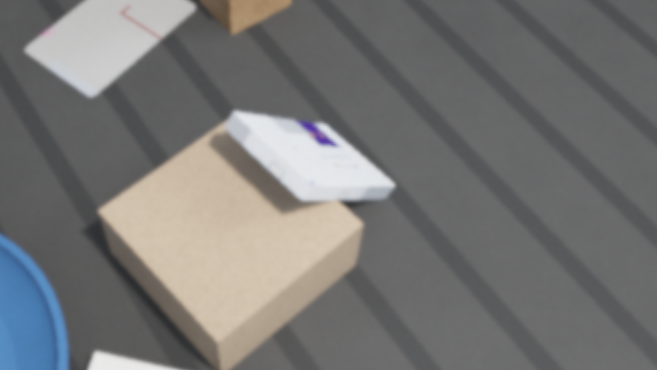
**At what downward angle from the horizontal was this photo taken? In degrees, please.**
57 deg

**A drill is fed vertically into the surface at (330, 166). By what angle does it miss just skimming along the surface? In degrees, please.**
44 deg

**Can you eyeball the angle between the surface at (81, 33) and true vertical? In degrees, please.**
90 deg

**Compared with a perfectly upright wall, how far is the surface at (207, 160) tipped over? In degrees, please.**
90 deg

